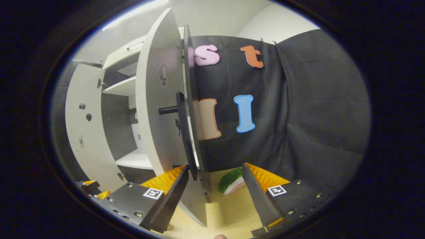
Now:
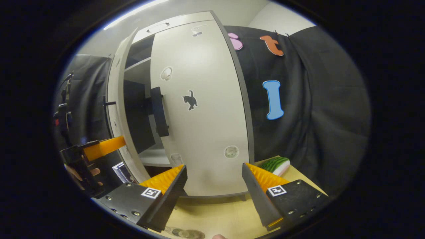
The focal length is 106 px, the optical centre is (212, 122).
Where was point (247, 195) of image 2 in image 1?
[211, 199]
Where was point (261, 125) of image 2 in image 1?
[230, 137]
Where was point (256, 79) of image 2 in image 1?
[227, 94]
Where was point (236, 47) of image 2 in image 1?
[213, 61]
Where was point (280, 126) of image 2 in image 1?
[250, 138]
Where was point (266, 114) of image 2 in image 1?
[236, 127]
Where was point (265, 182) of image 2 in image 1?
on the gripper
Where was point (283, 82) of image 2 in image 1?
[257, 95]
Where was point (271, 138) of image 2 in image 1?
[240, 149]
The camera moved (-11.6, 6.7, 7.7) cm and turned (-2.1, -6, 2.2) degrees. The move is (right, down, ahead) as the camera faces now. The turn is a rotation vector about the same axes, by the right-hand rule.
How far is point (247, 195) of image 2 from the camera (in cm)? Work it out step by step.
In image 1: (211, 199)
Lens distortion: too large to triangulate
Estimated depth: about 39.8 cm
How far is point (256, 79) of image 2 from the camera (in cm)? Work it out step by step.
In image 1: (227, 94)
Lens distortion: too large to triangulate
Estimated depth: about 60.7 cm
